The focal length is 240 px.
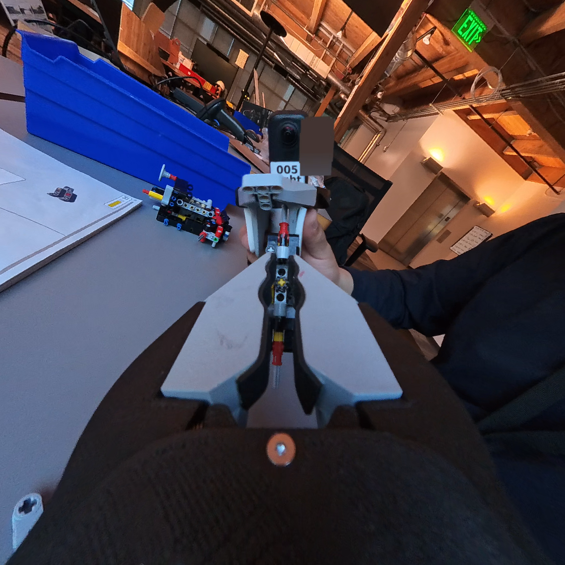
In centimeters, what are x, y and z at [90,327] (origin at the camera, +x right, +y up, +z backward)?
(-12.9, -3.0, -16.5)

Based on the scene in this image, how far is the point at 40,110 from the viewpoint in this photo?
0.965ft

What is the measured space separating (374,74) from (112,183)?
13.162 feet

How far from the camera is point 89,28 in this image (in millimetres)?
2196

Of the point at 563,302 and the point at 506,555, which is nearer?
the point at 506,555

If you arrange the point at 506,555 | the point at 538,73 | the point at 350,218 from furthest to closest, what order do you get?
the point at 538,73 > the point at 350,218 > the point at 506,555

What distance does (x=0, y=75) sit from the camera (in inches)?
15.52

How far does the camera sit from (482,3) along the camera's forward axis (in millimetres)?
2607

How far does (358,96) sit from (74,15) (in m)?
3.154

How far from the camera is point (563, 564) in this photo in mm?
169

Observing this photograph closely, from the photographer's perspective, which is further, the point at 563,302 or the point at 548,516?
the point at 563,302

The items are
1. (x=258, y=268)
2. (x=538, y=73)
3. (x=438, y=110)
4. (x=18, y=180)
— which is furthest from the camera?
(x=438, y=110)

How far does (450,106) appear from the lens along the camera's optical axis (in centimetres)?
398.3

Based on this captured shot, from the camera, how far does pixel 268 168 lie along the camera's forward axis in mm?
704

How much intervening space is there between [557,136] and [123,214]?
17.414 feet

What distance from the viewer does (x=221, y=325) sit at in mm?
85

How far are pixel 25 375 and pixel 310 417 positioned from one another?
0.188m

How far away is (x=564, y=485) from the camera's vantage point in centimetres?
18.5

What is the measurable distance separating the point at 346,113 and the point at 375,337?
4089 mm

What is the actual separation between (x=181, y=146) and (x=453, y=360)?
0.472 metres

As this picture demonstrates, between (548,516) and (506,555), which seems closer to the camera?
(506,555)

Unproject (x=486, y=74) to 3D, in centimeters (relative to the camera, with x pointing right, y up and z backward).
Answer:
(259.3, 263.3, -304.3)

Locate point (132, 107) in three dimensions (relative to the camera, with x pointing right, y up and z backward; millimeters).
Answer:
(-194, 226, -313)
